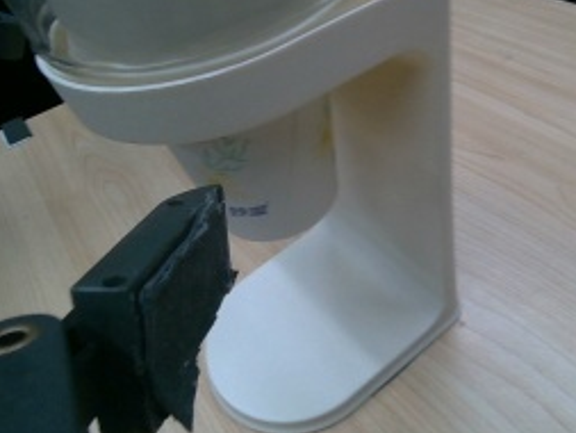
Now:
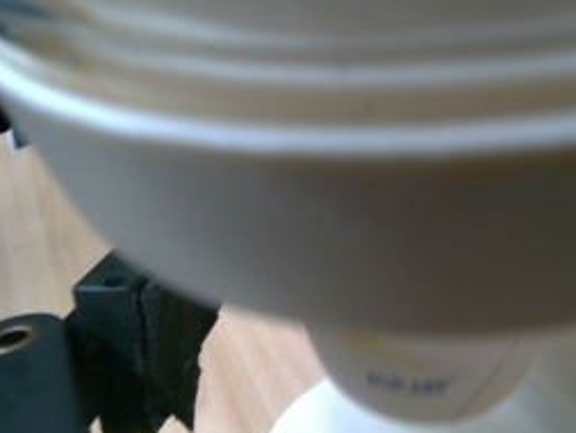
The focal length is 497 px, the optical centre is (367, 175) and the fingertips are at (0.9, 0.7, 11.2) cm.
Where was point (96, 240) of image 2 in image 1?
[89, 204]
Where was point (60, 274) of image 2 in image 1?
[63, 232]
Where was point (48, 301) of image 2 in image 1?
[58, 253]
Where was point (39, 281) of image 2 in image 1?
[48, 238]
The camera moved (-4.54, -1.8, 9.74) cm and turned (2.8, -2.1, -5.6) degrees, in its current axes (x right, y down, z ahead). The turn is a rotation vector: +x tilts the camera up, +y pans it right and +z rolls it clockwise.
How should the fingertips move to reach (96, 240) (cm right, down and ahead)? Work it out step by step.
Same point in image 1: (89, 204)
Lens distortion: small
Corrected for the turn = (89, 204) rotated by (-2.8, 2.1, 5.6) degrees = (109, 202)
Disparity in y = 202 - 240 = -38 px
Pixels from centre = 202 - 175 = 27 px
Depth = (focal length * move down - pixels from centre * move ahead) / disparity = (497 * (-1.8) - 27 * 9.74) / (-38) = (-894.6 - 262.98) / (-38) = -1157.58 / (-38) = 30.5 cm
Right of the camera ~ -16.8 cm
Down from the camera ~ 4.0 cm
Offset = (right, down, depth) - fingertips = (-16.8, 4.0, 30.5) - (0.9, 0.7, 11.2) = (-17.7, 3.3, 19.3) cm
Between the fingers? no
